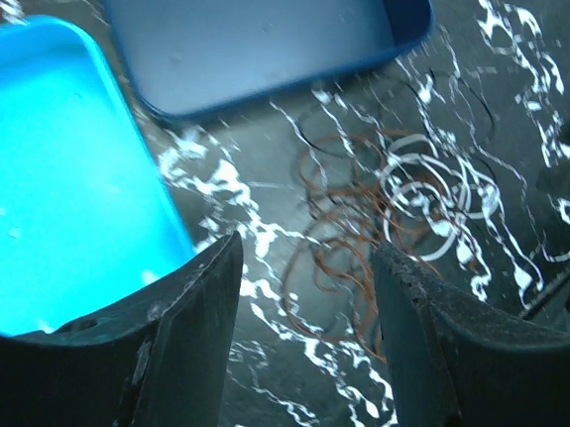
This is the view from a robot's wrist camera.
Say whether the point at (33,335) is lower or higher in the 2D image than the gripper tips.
Lower.
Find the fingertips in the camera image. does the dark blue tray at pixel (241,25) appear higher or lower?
Higher.
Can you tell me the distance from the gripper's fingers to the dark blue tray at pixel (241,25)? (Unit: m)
0.19m.
